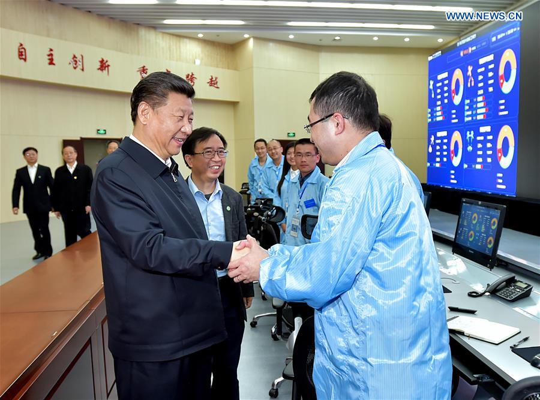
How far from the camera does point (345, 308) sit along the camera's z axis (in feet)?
3.69

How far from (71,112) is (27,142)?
3.80ft

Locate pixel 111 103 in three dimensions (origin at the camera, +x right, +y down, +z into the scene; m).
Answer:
(-3.87, -2.36, 9.86)

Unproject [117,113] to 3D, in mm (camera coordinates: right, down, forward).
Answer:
(-3773, -2149, 9984)

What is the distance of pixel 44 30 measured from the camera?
846cm

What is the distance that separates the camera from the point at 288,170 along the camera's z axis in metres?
4.90

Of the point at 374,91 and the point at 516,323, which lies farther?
the point at 516,323

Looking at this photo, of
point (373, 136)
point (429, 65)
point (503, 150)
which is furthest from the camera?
point (429, 65)

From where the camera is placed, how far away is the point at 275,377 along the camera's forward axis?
275 centimetres

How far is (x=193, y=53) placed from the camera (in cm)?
1108

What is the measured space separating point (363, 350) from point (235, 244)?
52cm

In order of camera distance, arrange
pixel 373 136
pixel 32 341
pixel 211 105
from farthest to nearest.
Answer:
pixel 211 105 → pixel 32 341 → pixel 373 136

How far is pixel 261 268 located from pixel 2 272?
517cm

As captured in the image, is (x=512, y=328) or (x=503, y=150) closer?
(x=512, y=328)

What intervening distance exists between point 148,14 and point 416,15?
6.16 meters

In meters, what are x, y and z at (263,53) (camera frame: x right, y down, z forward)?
(-0.19, -3.98, 10.95)

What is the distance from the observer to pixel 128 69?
31.5ft

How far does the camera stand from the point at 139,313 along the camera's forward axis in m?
1.26

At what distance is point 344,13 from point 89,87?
19.7 feet

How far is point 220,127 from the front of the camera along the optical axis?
11719 millimetres

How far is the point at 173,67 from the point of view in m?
10.4

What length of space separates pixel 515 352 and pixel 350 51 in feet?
37.7

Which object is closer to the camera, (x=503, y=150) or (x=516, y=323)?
(x=516, y=323)
